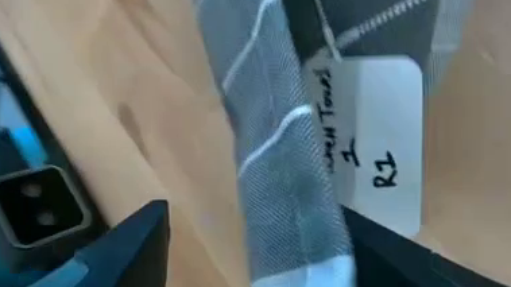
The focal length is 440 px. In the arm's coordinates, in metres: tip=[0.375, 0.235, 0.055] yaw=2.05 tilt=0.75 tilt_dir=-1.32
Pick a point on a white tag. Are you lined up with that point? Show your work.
White tag: at (363, 162)
Where the gripper would land if it went straight down: (348, 172)
Error right in the image ~ 0.010 m
Error up in the image ~ 0.007 m
Image right, in the arm's axes = (cos(yaw), sin(yaw)) = (cos(2.05), sin(2.05)) = (-0.461, 0.887)
Image up, in the arm's axes = (-sin(yaw), cos(yaw)) = (-0.887, -0.461)
Move = error right * image right + error up * image up = 0.010 * (-0.461, 0.887) + 0.007 * (-0.887, -0.461) = (-0.011, 0.006) m
Target = tip + move = (0.375, 0.235) + (-0.011, 0.006) = (0.364, 0.241) m
Distance to move = sqrt((-0.011)**2 + 0.006**2) = 0.013 m
Lined up (within 0.02 m)? 0.013 < 0.02, so yes
